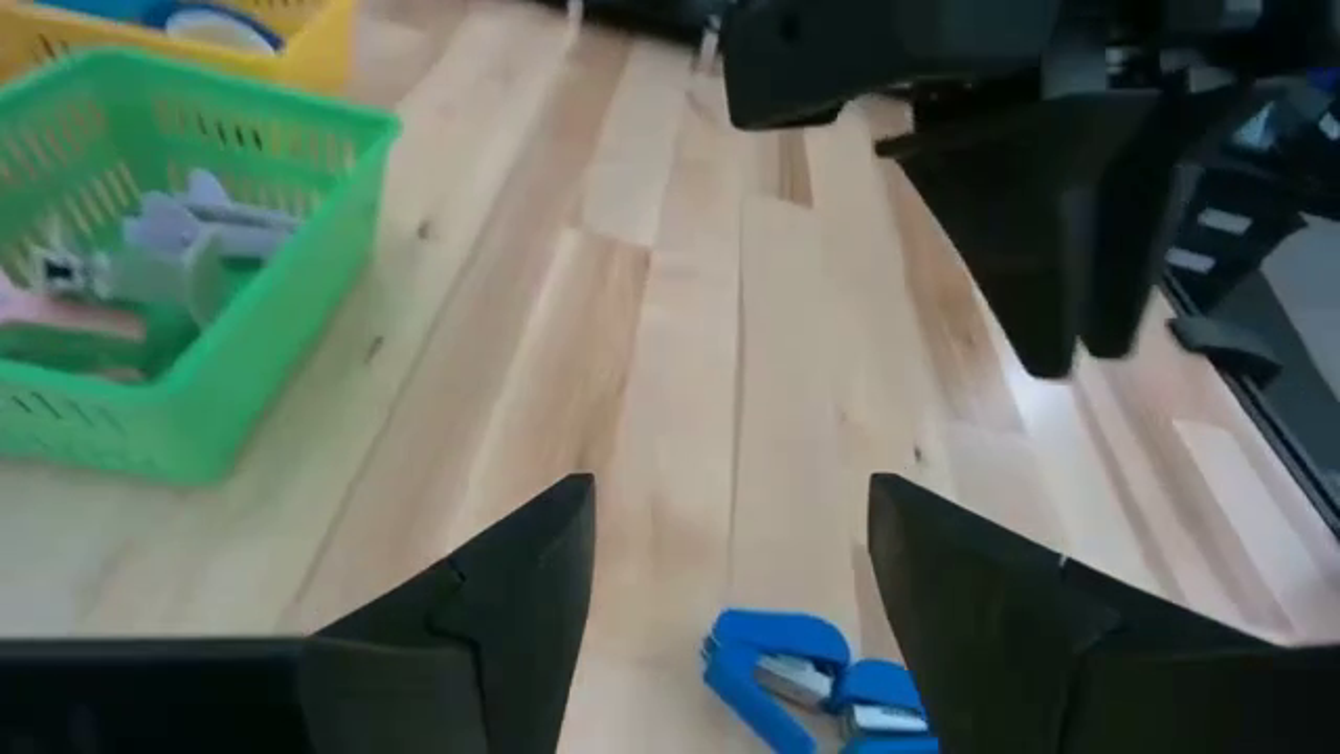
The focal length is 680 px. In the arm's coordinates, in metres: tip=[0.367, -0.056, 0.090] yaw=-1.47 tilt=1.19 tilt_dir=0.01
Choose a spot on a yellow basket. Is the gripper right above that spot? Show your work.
Yellow basket: at (45, 40)
Going straight down, the gripper lands at: (628, 734)
Error right in the picture ≈ -0.247 m
Error up in the picture ≈ 0.209 m
Picture right, in the arm's axes = (cos(yaw), sin(yaw)) = (cos(-1.47), sin(-1.47)) = (0.101, -0.995)
Picture up, in the arm's axes = (-sin(yaw), cos(yaw)) = (0.995, 0.101)
Move = error right × picture right + error up × picture up = -0.247 × (0.101, -0.995) + 0.209 × (0.995, 0.101) = (0.183, 0.267) m
New position = tip + move = (0.367, -0.056) + (0.183, 0.267) = (0.550, 0.211) m
Distance to move = √(0.183² + 0.267²) = 0.324 m
Lined up (within 0.02 m)? 0.324 ≥ 0.02, so no
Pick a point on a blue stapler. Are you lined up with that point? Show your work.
Blue stapler: at (775, 652)
Going straight down, the gripper lands at: (628, 734)
Error right in the picture ≈ 0.037 m
Error up in the picture ≈ 0.019 m
Picture right, in the arm's axes = (cos(yaw), sin(yaw)) = (cos(-1.47), sin(-1.47)) = (0.101, -0.995)
Picture up, in the arm's axes = (-sin(yaw), cos(yaw)) = (0.995, 0.101)
Move = error right × picture right + error up × picture up = 0.037 × (0.101, -0.995) + 0.019 × (0.995, 0.101) = (0.023, -0.035) m
New position = tip + move = (0.367, -0.056) + (0.023, -0.035) = (0.390, -0.091) m
Distance to move = √(0.023² + (-0.035)²) = 0.042 m
Lined up (within 0.02 m)? 0.042 ≥ 0.02, so no
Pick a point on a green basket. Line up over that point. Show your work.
Green basket: at (118, 118)
Going straight down, the gripper lands at: (628, 734)
Error right in the picture ≈ -0.211 m
Error up in the picture ≈ 0.181 m
Picture right, in the arm's axes = (cos(yaw), sin(yaw)) = (cos(-1.47), sin(-1.47)) = (0.101, -0.995)
Picture up, in the arm's axes = (-sin(yaw), cos(yaw)) = (0.995, 0.101)
Move = error right × picture right + error up × picture up = -0.211 × (0.101, -0.995) + 0.181 × (0.995, 0.101) = (0.159, 0.228) m
New position = tip + move = (0.367, -0.056) + (0.159, 0.228) = (0.526, 0.172) m
Distance to move = √(0.159² + 0.228²) = 0.278 m
Lined up to begin with (within 0.02 m)? 0.278 ≥ 0.02, so no
